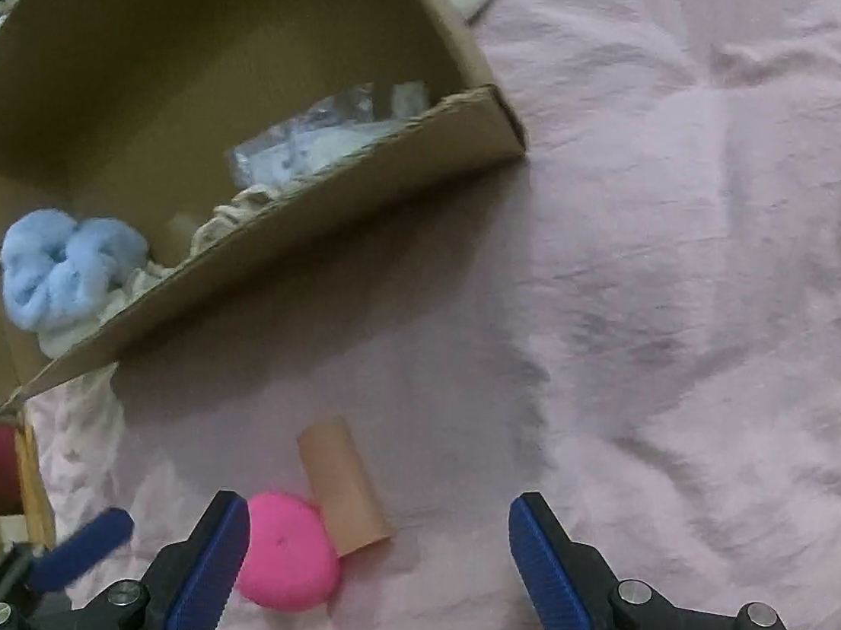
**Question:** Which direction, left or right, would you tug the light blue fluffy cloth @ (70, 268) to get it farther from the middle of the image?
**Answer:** left

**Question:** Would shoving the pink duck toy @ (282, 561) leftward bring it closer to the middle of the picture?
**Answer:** no

